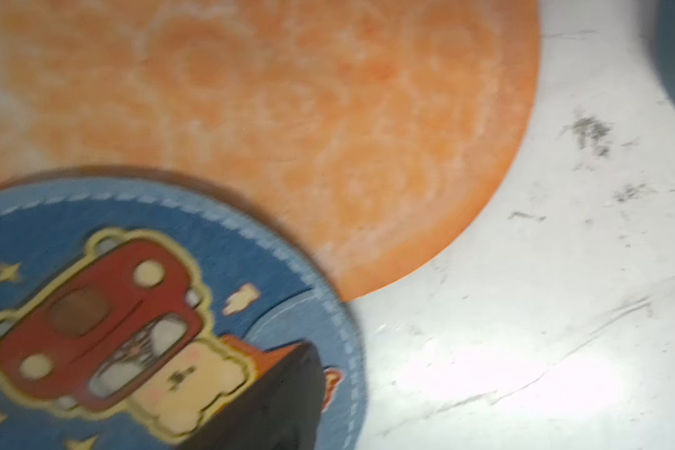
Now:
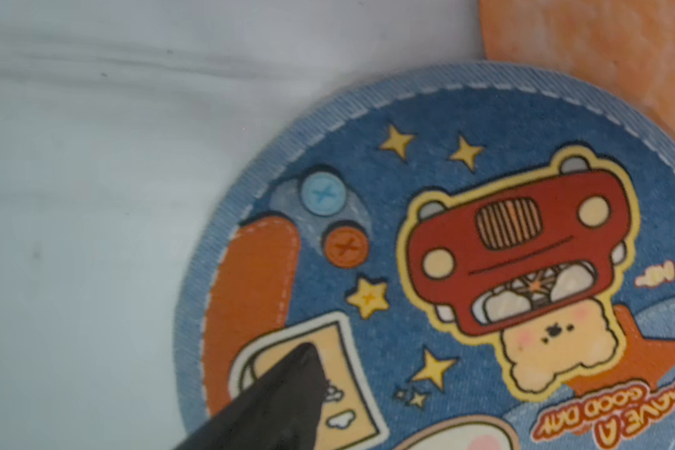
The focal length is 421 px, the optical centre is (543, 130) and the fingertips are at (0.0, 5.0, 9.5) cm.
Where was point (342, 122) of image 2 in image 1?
out of view
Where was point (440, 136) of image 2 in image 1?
out of view
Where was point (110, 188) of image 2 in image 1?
out of view
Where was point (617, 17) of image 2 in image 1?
[100, 113]
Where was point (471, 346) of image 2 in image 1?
[106, 418]
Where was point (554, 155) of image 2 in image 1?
[86, 244]
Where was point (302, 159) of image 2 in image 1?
out of view
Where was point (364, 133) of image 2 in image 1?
out of view
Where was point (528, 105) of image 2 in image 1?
[40, 215]
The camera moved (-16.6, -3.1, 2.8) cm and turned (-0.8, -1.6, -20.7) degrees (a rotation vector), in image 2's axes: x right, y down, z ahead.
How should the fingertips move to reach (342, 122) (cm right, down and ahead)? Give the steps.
In image 1: out of view, so can't triangulate
Depth ≈ 11.7 cm
Right of the camera = (x − centre x) × depth ÷ focal length = (342 − 543) × 11.7 ÷ 421 = -5.6 cm
Down from the camera = (y − centre y) × depth ÷ focal length = (122 − 130) × 11.7 ÷ 421 = -0.2 cm
Offset = (right, down, depth) − fingertips = (-5.6, -0.2, 11.7) − (0.0, 5.0, 9.5) = (-5.6, -5.2, 2.2) cm
Between the fingers? no
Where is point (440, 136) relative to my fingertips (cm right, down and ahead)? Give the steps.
In image 1: out of view, so can't triangulate
Depth ≈ 12.2 cm
Right of the camera = (x − centre x) × depth ÷ focal length = (440 − 543) × 12.2 ÷ 421 = -3.0 cm
Down from the camera = (y − centre y) × depth ÷ focal length = (136 − 130) × 12.2 ÷ 421 = 0.2 cm
Offset = (right, down, depth) − fingertips = (-3.0, 0.2, 12.2) − (0.0, 5.0, 9.5) = (-3.0, -4.8, 2.7) cm
Between the fingers? no
